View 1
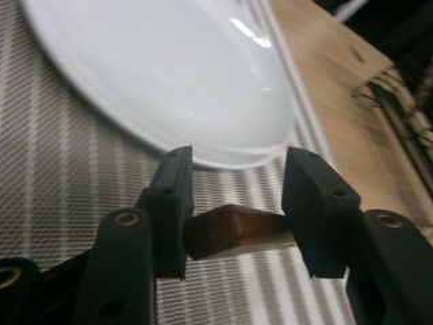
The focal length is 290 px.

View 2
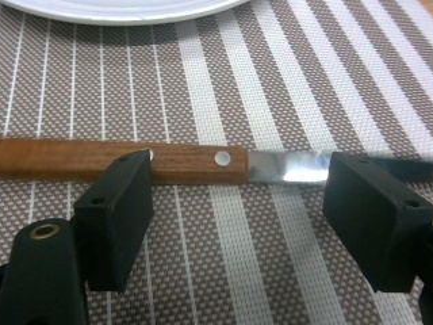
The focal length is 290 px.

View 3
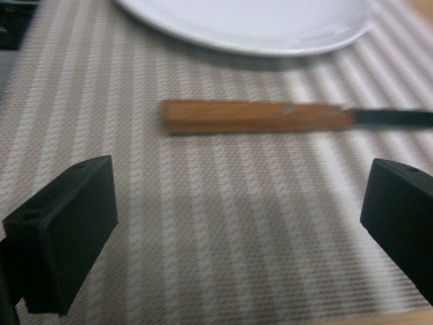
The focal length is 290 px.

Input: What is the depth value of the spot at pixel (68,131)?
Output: Around 13.6 centimetres
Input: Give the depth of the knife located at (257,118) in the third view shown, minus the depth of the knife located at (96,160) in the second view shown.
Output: 5.3 centimetres
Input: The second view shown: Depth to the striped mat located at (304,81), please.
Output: Around 14.0 centimetres
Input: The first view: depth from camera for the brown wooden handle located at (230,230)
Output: Around 8.0 centimetres
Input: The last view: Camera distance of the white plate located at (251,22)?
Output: Around 21.2 centimetres
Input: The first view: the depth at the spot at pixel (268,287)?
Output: Around 16.7 centimetres
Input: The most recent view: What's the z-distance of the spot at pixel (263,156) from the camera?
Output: Around 14.3 centimetres
